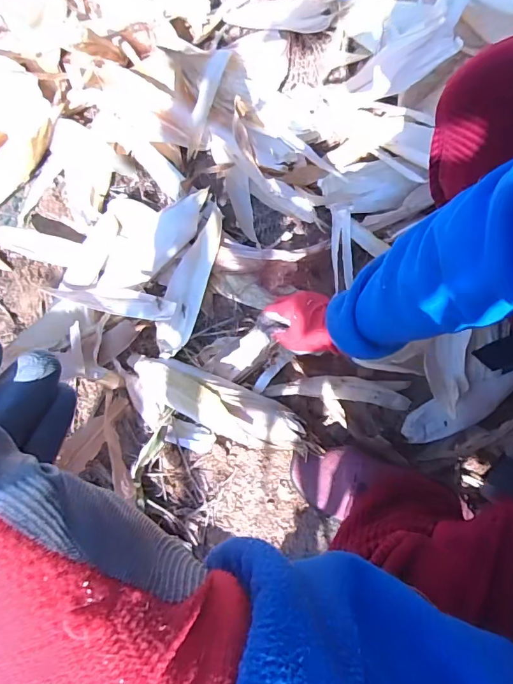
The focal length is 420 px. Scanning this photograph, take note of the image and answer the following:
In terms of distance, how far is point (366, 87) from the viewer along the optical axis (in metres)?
0.692

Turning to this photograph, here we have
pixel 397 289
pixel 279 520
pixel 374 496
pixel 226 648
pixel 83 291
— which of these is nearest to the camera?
pixel 226 648

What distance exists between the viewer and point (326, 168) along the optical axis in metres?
0.714

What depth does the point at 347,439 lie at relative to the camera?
0.625 meters

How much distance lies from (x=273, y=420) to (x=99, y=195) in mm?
524

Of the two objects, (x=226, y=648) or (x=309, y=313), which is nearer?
(x=226, y=648)

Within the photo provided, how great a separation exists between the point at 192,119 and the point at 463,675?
74.9 centimetres

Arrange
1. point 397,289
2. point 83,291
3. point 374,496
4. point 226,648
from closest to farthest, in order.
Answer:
point 226,648, point 397,289, point 374,496, point 83,291

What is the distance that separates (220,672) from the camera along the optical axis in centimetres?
10.3

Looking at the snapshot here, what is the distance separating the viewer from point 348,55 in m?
0.750

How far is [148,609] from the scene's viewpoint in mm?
100

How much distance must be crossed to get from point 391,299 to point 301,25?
0.643m

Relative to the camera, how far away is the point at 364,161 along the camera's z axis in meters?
0.697

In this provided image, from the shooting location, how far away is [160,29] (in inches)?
31.10

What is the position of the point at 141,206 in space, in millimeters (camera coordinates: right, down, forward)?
(-199, -234, 724)

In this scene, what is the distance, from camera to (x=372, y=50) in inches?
30.35

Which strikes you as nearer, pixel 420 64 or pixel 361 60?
pixel 420 64

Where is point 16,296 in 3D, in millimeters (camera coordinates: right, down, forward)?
(-429, -81, 750)

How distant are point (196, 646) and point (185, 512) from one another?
1.936 ft

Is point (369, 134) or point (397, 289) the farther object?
point (369, 134)

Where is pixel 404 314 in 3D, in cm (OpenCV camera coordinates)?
(13.9, -2.6, 39.9)

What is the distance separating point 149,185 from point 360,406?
0.545 metres
